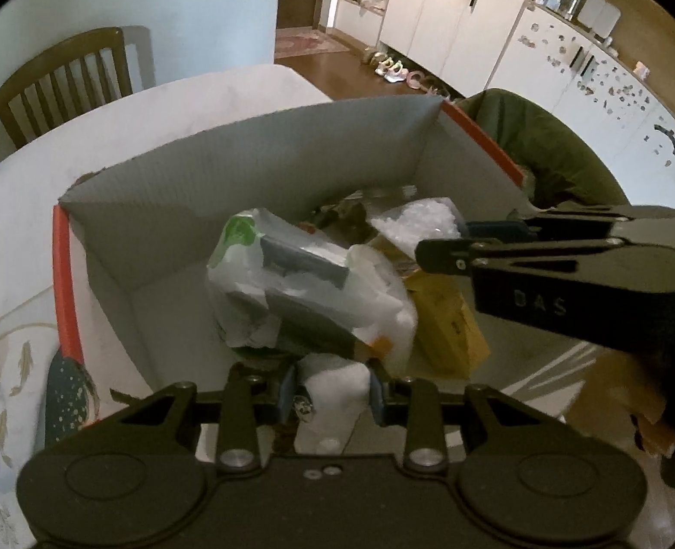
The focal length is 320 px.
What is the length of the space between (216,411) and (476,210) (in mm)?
236

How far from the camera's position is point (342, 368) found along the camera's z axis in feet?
0.431

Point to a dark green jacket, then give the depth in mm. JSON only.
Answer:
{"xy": [534, 138], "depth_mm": 485}

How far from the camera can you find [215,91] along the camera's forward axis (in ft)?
1.194

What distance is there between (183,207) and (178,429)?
0.159m

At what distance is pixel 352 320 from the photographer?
15.3cm

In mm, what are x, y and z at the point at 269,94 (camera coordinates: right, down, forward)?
(-89, -240, 374)

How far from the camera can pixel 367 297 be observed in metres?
0.154

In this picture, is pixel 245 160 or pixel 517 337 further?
pixel 517 337

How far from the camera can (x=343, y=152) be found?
229 millimetres

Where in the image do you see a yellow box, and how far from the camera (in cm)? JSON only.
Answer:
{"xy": [448, 332], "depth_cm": 19.8}

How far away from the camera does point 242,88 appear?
1.231ft

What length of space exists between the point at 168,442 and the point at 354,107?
214mm

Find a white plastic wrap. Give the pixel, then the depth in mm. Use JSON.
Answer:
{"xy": [336, 384], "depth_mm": 128}

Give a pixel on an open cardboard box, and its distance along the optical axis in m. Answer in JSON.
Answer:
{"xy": [254, 168], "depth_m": 0.199}

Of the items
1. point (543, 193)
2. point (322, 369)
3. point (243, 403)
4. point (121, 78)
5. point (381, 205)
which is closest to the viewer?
point (243, 403)

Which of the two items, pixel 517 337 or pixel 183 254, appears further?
pixel 517 337

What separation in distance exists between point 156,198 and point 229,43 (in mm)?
1126

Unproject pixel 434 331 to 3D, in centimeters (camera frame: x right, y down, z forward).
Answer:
(6.4, 3.7, 20.3)

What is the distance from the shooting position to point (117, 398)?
0.369ft

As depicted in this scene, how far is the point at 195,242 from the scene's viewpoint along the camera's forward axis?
220 millimetres
